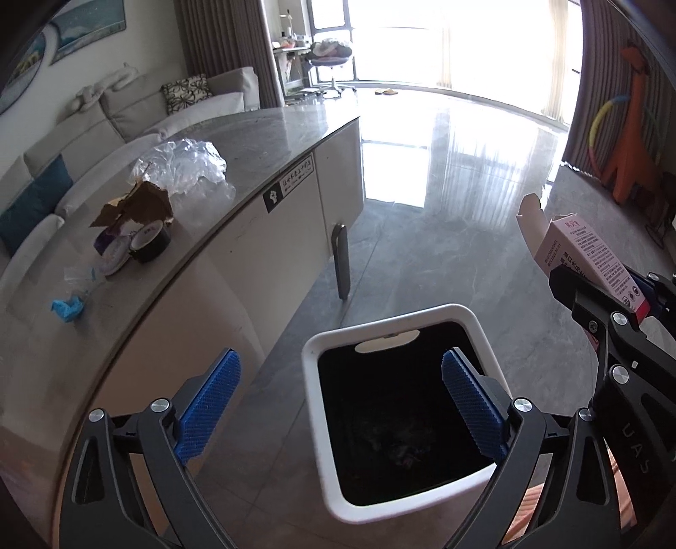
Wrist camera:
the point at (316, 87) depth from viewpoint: 2.78 m
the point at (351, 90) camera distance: 2.73 m
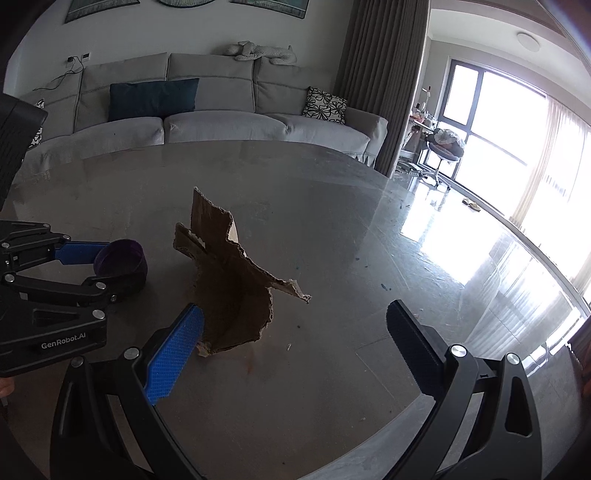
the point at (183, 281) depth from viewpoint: 0.17 m
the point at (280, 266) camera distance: 0.21 m
